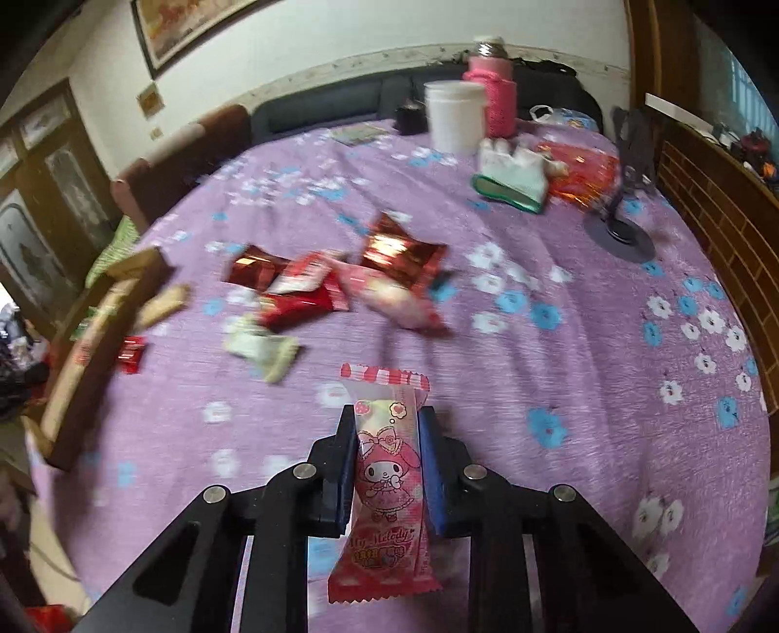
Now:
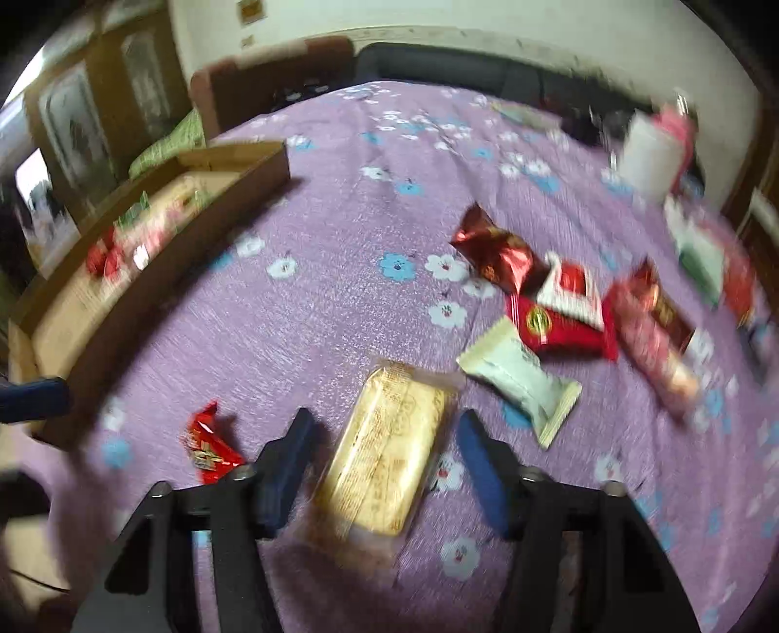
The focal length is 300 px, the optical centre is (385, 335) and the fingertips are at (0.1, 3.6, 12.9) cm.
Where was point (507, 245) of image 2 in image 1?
[257, 266]
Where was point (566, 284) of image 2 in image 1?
[294, 272]
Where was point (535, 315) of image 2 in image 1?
[266, 302]
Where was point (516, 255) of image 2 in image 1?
[262, 270]
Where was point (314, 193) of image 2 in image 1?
[183, 276]
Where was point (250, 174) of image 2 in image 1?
[143, 276]
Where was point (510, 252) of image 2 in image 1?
[261, 269]
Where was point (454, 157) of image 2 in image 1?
[268, 208]
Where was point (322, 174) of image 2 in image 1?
[189, 258]
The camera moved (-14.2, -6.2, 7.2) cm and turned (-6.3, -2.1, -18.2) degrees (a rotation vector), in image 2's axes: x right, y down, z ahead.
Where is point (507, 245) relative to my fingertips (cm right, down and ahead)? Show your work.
Match in image 1: (257, 266)
Lens distortion: too large to triangulate
Depth ~ 15.6 cm
Right of the camera ~ 7.0 cm
Down from the camera ~ -5.1 cm
Offset = (right, down, depth) - fingertips = (7.0, -5.1, 15.6) - (0.1, 3.6, 12.9) = (6.9, -8.7, 2.7) cm
Would closing now pinch that exact spot? no
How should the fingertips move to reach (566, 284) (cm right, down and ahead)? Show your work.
Match in image 1: (294, 272)
Lens distortion: too large to triangulate
Depth ~ 14.5 cm
Right of the camera ~ 10.3 cm
Down from the camera ~ -2.9 cm
Offset = (right, down, depth) - fingertips = (10.3, -2.9, 14.5) - (0.1, 3.6, 12.9) = (10.2, -6.5, 1.6) cm
Would closing now pinch that exact spot? no
